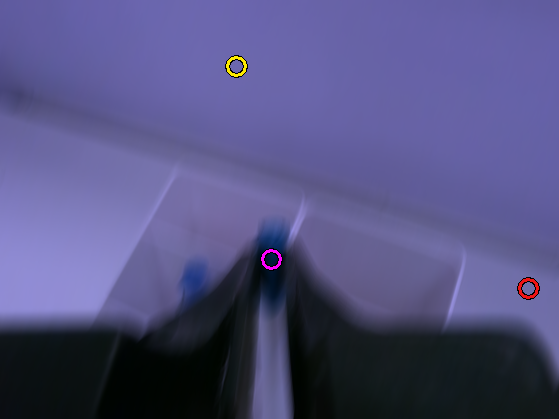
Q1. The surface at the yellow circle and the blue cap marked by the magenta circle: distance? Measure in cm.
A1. Estimated: 35 centimeters.

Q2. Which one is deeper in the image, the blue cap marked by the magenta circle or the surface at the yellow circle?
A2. That's the surface at the yellow circle.

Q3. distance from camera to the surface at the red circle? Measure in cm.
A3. It's 36 centimeters away.

